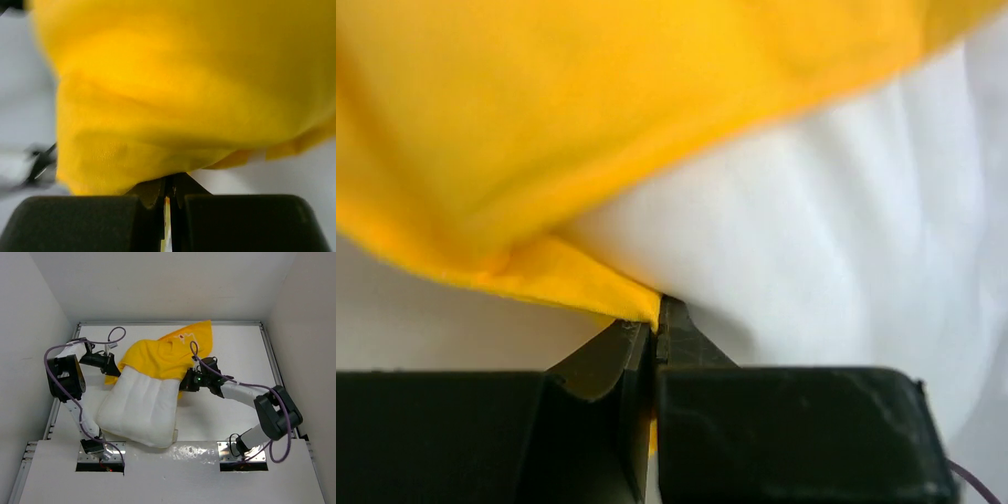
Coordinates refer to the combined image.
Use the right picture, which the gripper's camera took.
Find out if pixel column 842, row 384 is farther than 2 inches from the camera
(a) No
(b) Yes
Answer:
(a)
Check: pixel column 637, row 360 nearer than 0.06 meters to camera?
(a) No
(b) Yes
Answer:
(a)
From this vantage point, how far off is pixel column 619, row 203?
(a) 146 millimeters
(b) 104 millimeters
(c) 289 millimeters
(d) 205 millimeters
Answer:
(a)
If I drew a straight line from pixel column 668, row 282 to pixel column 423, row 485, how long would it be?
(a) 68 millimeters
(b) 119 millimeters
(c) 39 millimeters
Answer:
(b)
